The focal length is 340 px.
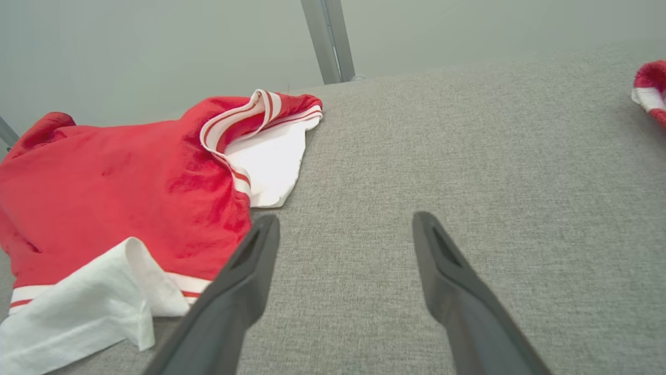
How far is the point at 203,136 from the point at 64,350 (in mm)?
166

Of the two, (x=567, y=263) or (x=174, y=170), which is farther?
(x=174, y=170)

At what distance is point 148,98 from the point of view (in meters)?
0.845

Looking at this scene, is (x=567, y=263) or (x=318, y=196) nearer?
(x=567, y=263)

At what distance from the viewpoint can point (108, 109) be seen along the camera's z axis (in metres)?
0.885

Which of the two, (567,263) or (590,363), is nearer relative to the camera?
(590,363)

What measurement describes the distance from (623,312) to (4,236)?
0.440m

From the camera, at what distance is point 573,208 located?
0.597 feet

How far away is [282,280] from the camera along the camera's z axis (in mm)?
190

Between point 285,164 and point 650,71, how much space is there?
254mm

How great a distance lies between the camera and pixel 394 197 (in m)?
0.218

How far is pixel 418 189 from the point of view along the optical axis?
0.218m

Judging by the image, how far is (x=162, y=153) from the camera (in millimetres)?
267

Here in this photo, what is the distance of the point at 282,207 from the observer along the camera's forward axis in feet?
0.771

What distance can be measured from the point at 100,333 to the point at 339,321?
138 mm

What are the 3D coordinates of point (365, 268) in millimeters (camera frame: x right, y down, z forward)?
(18, 44, 183)

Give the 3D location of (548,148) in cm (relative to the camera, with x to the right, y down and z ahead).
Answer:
(14.2, -2.6, 22.2)

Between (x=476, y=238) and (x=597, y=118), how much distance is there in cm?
14.5

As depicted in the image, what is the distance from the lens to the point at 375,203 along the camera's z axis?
0.218 m

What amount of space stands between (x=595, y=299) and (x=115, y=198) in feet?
1.077

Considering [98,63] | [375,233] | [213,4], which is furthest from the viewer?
[98,63]

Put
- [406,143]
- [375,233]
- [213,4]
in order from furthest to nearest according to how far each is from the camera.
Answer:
[213,4] > [406,143] > [375,233]

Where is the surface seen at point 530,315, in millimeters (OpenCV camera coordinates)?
(88, 57, 146)
